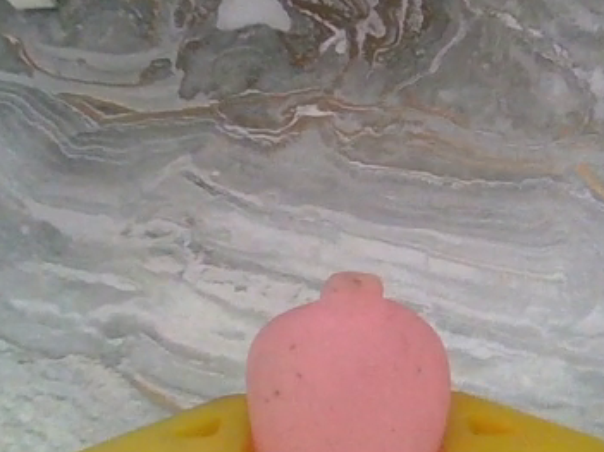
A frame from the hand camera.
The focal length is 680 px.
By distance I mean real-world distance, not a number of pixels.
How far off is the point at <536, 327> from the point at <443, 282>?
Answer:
2.7 centimeters.
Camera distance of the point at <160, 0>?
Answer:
19.8 centimeters.
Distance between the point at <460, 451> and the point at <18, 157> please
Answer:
15.6 centimeters.
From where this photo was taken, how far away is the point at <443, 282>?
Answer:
18.3 centimeters.
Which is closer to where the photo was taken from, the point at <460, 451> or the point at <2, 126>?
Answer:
The point at <460, 451>.
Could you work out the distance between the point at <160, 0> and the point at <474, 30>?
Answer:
9.4 centimeters.
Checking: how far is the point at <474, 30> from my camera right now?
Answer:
19.6 centimeters.
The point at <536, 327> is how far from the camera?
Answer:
18.1 centimeters.
